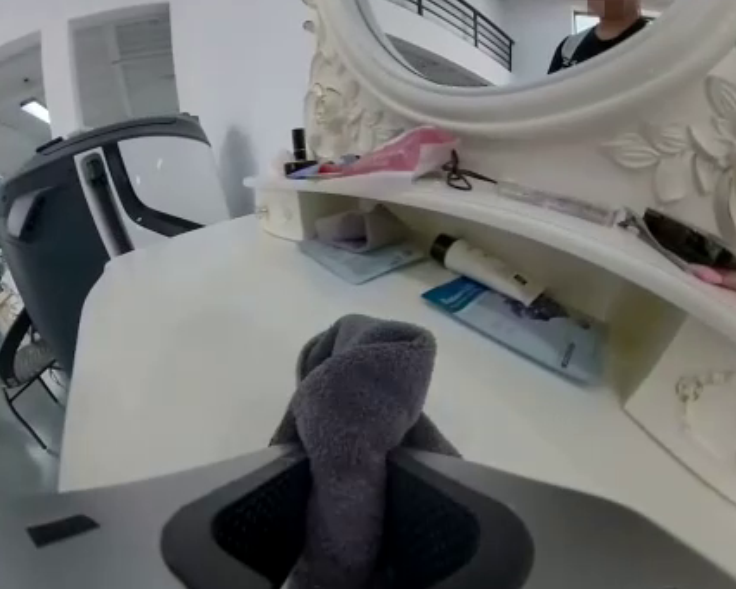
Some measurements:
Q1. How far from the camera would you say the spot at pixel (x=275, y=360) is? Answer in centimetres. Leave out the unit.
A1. 17

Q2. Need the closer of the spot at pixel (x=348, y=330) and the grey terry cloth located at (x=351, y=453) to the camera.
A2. grey terry cloth located at (x=351, y=453)

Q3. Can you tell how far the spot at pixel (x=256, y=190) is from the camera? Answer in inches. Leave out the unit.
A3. 16

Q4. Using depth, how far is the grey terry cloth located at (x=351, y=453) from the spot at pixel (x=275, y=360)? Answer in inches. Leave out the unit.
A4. 4

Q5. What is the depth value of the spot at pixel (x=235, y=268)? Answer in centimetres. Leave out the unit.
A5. 31

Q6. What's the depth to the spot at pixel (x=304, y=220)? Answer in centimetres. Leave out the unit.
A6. 35

